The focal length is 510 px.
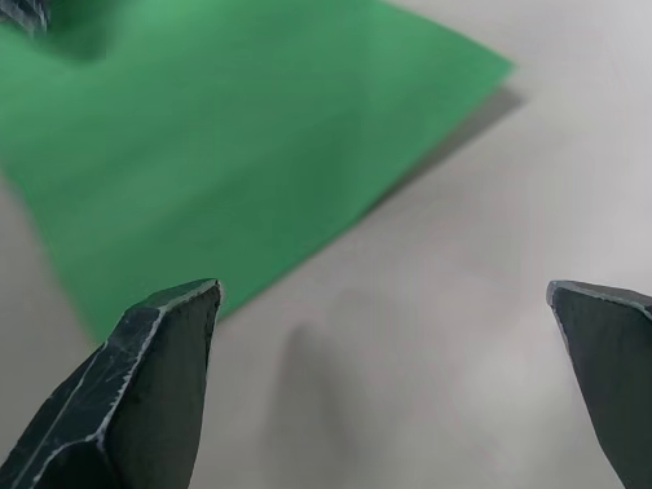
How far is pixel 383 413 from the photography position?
12.3 cm

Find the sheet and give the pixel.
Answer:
[201, 96]

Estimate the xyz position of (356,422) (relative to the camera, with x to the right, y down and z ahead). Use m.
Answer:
(0.007, 0.043, 0.123)

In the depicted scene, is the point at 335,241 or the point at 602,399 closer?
the point at 602,399

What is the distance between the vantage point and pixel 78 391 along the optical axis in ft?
0.21

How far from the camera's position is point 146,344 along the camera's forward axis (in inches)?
2.71

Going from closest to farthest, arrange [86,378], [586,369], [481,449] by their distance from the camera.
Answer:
[86,378] → [586,369] → [481,449]

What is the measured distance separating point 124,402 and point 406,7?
17.5cm

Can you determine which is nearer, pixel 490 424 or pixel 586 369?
pixel 586 369

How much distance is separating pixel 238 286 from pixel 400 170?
0.06 meters

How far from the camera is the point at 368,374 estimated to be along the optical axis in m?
0.13

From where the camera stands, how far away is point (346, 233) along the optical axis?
148 mm

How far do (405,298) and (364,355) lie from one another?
1.9 cm

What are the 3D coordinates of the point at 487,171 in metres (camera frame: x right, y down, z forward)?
(0.049, -0.022, 0.151)

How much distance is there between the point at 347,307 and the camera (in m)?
0.14

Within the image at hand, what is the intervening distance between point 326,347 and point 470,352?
1.44 inches

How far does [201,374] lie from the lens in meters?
0.09

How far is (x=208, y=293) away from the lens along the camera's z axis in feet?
0.33
